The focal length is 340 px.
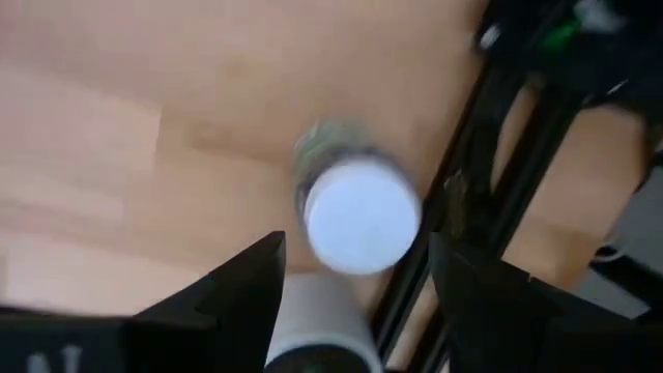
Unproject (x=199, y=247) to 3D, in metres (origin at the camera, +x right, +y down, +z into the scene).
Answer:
(-0.104, 0.048, 0.268)

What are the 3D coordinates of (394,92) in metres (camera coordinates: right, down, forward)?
(0.048, -0.070, 0.245)

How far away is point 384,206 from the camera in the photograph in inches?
5.80

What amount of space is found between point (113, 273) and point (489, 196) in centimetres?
29.2

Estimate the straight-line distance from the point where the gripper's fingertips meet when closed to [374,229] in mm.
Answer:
43

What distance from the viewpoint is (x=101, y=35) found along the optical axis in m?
0.209

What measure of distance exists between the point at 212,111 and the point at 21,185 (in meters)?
0.150

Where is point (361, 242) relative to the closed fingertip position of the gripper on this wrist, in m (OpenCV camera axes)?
(0.004, 0.007, 0.043)

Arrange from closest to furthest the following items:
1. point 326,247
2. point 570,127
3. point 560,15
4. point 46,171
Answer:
point 326,247, point 560,15, point 46,171, point 570,127

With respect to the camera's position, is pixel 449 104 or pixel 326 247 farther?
pixel 449 104

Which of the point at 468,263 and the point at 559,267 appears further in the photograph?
the point at 559,267

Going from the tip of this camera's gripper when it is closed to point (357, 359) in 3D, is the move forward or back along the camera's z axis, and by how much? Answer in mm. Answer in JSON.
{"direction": "forward", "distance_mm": 86}

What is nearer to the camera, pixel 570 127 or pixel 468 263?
pixel 468 263

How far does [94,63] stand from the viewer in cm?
21.4

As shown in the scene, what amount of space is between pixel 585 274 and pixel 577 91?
0.190 meters

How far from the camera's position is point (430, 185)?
27.3cm

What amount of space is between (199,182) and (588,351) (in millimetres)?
242

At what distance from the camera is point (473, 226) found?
212mm

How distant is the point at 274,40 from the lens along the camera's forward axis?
0.223m

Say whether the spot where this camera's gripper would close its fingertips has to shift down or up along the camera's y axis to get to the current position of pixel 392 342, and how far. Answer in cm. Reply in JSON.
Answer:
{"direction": "down", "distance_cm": 12.1}

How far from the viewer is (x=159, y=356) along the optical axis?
37 millimetres

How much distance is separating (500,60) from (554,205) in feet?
0.490

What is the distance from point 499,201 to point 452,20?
143 mm

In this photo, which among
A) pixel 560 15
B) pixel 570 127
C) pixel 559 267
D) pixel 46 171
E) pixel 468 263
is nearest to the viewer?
pixel 468 263

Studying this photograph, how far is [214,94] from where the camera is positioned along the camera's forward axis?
0.749ft

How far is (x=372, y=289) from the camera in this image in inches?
11.75

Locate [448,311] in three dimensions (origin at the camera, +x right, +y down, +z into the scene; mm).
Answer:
(33, 34, 92)
